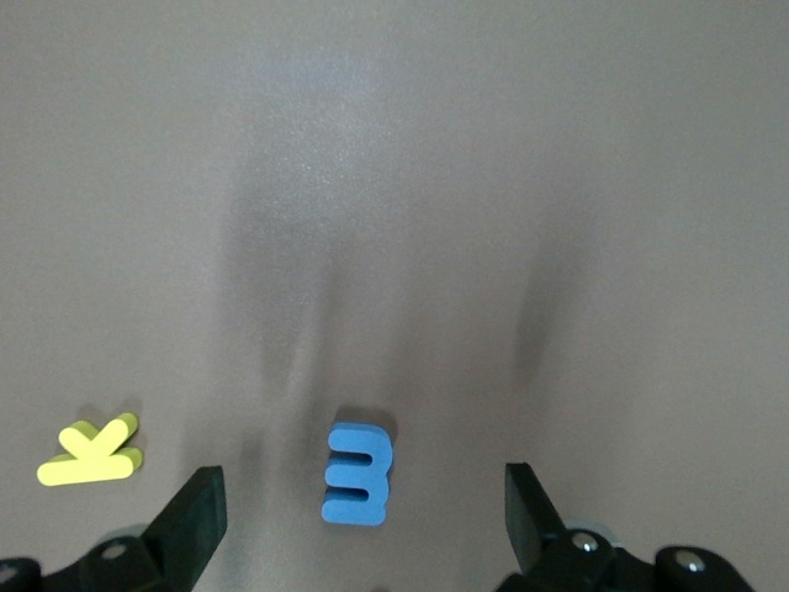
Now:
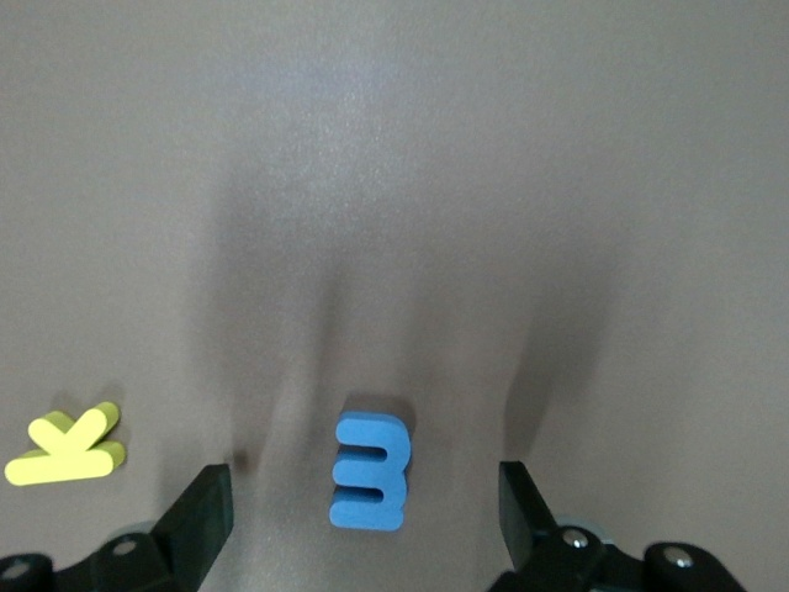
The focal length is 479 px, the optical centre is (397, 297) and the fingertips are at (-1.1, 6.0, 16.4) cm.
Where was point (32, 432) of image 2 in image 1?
[62, 439]
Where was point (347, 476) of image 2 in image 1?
[337, 478]
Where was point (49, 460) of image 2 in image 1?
[76, 464]
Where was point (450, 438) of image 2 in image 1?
[427, 445]
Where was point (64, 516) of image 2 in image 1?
[87, 513]
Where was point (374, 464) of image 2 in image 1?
[361, 468]
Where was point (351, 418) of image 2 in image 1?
[341, 428]
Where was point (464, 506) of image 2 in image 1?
[440, 504]
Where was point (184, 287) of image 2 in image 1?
[197, 295]
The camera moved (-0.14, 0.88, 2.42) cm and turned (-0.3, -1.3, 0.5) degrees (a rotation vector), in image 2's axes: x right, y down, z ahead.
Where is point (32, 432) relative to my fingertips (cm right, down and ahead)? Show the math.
Same point in image 1: (62, 439)
Lens distortion: small
Without the rotation = (62, 439) rotated by (0.3, 1.3, -0.5) degrees = (80, 437)
Shift in x = 80 − 32 = 48 px
Pixels from centre = 80 − 397 = -317 px
Depth = (focal length × move right − pixels from centre × move ahead) ÷ shift = (479 × (-0.14) − (-317) × 2.42) ÷ 48 = (-67.06 − (-767.14)) ÷ 48 = 700.08 ÷ 48 = 14.6 cm
Right of the camera ≈ -11.3 cm
Down from the camera ≈ 4.2 cm
From the fingertips = (right, down, depth) − fingertips = (-11.3, 4.2, 14.6) − (-1.1, 6.0, 16.4) = (-10.2, -1.8, -1.8) cm
Is that point where the fingertips would close? no
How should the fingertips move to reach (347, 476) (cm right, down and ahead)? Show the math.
Same point in image 1: (337, 478)
Lens distortion: small
Without the rotation = (337, 478) rotated by (0.3, 1.3, -0.5) degrees = (350, 475)
Shift in x = 350 − 347 = 3 px, too small to triangulate
Depth by eye ≈ 15.1 cm
Right of the camera = (x − centre x) × depth ÷ focal length = (347 − 397) × 15.1 ÷ 479 = -1.6 cm
Down from the camera = (y − centre y) × depth ÷ focal length = (476 − 297) × 15.1 ÷ 479 = 5.6 cm
From the fingertips = (right, down, depth) − fingertips = (-1.6, 5.6, 15.1) − (-1.1, 6.0, 16.4) = (-0.5, -0.4, -1.3) cm
Is that point where the fingertips would close? yes
